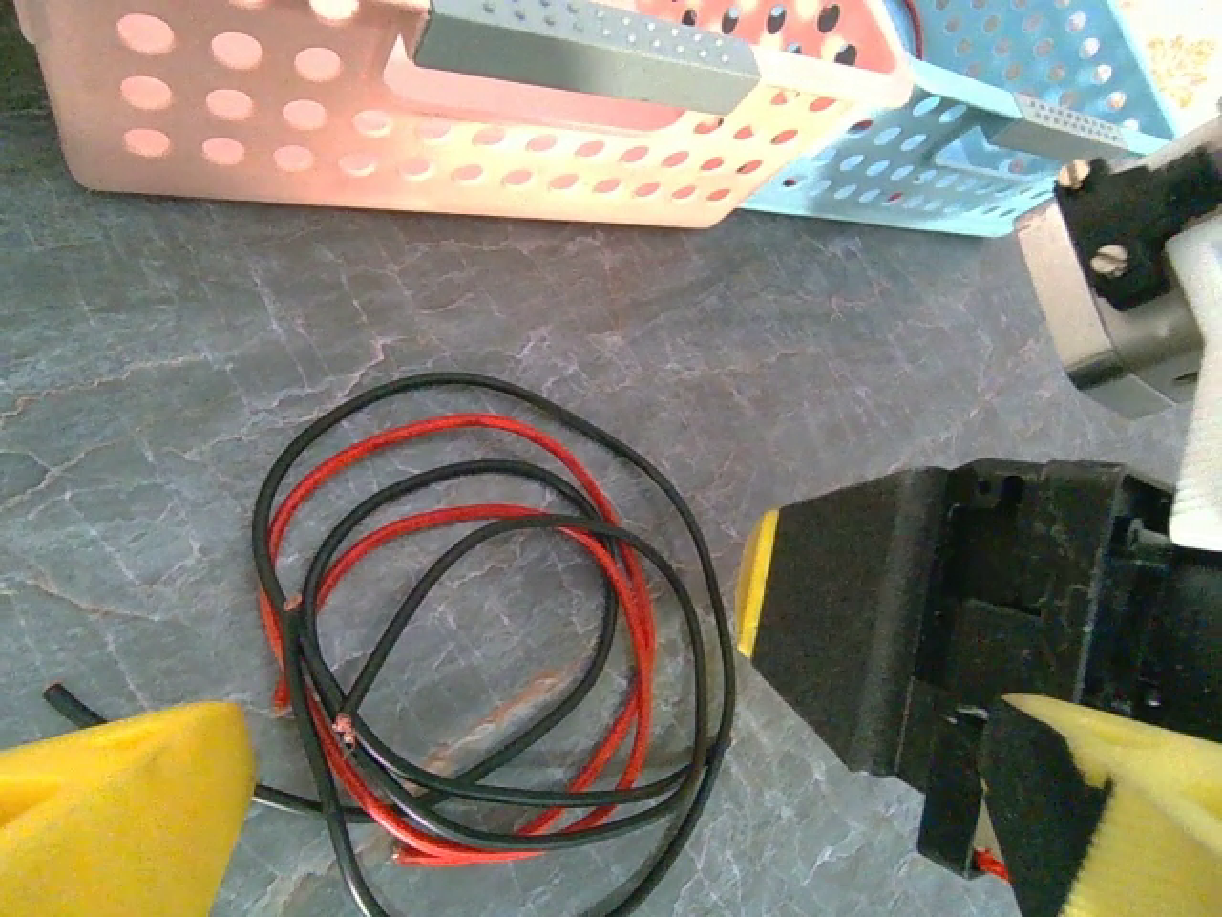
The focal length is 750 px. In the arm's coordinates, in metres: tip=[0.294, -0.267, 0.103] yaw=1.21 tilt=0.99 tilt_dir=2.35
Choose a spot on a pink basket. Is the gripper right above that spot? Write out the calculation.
Pink basket: pixel (239, 100)
Where the gripper would land: (414, 758)
Offset right in the image ≈ -0.059 m
Offset up in the image ≈ 0.123 m
Image right, in the arm's axes = (cos(yaw), sin(yaw)) = (cos(1.21), sin(1.21)) = (0.353, 0.936)
Image up, in the arm's axes = (-sin(yaw), cos(yaw)) = (-0.936, 0.353)
Move = offset right × image right + offset up × image up = -0.059 × (0.353, 0.936) + 0.123 × (-0.936, 0.353) = (-0.136, -0.012) m
New position = tip + move = (0.294, -0.267) + (-0.136, -0.012) = (0.158, -0.279) m
Distance to move = √((-0.136)² + (-0.012)²) = 0.137 m
Lined up (within 0.02 m)? 0.137 ≥ 0.02, so no
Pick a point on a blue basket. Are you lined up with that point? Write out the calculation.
Blue basket: pixel (957, 153)
Where the gripper would land: (414, 758)
Offset right in the image ≈ 0.161 m
Offset up in the image ≈ 0.202 m
Image right, in the arm's axes = (cos(yaw), sin(yaw)) = (cos(1.21), sin(1.21)) = (0.353, 0.936)
Image up, in the arm's axes = (-sin(yaw), cos(yaw)) = (-0.936, 0.353)
Move = offset right × image right + offset up × image up = 0.161 × (0.353, 0.936) + 0.202 × (-0.936, 0.353) = (-0.132, 0.222) m
New position = tip + move = (0.294, -0.267) + (-0.132, 0.222) = (0.162, -0.045) m
Distance to move = √((-0.132)² + 0.222²) = 0.258 m
Lined up (within 0.02 m)? 0.258 ≥ 0.02, so no
